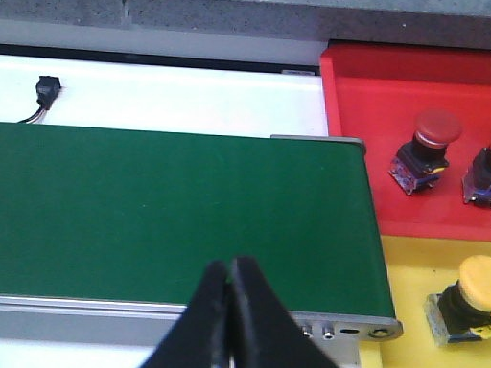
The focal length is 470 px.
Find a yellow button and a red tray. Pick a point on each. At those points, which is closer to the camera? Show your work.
Yellow button: pixel (490, 287), depth ≈ 30.0 cm
Red tray: pixel (377, 86), depth ≈ 54.1 cm
Depths: 30.0 < 54.1
Closer to the camera: yellow button
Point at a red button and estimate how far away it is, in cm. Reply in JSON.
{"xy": [438, 126], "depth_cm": 39.3}
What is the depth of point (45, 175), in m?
0.355
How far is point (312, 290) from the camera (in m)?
0.305
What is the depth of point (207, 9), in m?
0.487
